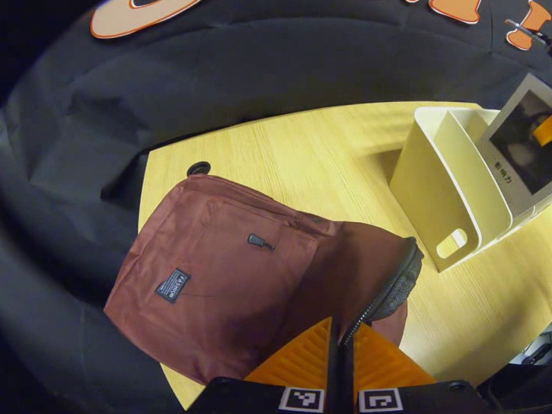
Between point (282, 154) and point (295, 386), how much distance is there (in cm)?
51.8

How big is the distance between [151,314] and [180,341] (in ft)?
0.175

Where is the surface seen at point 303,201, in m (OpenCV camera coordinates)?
(0.051, -0.012, 0.459)

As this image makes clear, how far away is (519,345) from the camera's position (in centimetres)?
21.1

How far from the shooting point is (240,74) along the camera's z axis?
0.443 m

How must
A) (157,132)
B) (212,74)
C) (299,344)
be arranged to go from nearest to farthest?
1. (299,344)
2. (212,74)
3. (157,132)

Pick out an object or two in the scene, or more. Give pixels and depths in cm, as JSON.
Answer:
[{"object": "bookshelf", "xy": [438, 176], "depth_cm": 29.2}, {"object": "maroon schoolbag", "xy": [214, 283], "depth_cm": 29.3}, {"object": "wooden table", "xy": [321, 153], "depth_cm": 53.4}]

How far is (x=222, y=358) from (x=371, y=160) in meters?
0.513

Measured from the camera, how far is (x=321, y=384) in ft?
0.224

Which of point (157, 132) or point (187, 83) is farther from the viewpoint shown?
point (157, 132)

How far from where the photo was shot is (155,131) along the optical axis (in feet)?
1.715

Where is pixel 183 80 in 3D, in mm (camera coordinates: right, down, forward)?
(-208, -295, 418)

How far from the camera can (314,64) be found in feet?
1.478

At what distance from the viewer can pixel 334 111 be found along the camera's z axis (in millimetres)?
629

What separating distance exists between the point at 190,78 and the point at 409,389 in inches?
22.52

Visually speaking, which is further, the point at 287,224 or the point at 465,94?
the point at 465,94

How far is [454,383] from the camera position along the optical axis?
0.147 feet

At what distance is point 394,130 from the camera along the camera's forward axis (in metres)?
0.566
